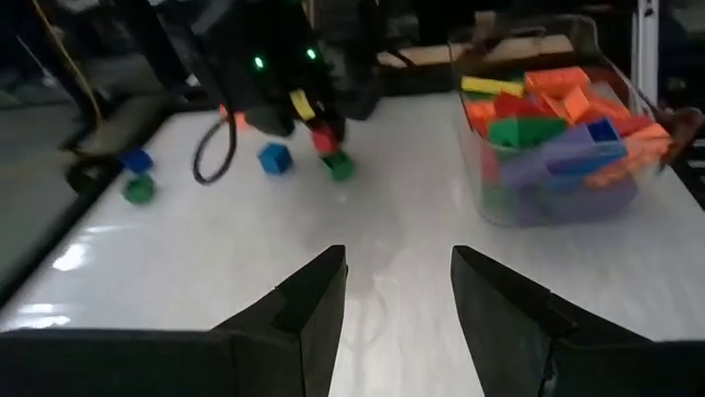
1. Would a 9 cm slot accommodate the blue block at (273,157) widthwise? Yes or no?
Yes
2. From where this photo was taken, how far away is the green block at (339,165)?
44.2 cm
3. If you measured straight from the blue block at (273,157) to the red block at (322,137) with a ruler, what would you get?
7.6 cm
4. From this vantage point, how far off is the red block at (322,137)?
42.7 cm
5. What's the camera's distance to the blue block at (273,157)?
46.0 cm
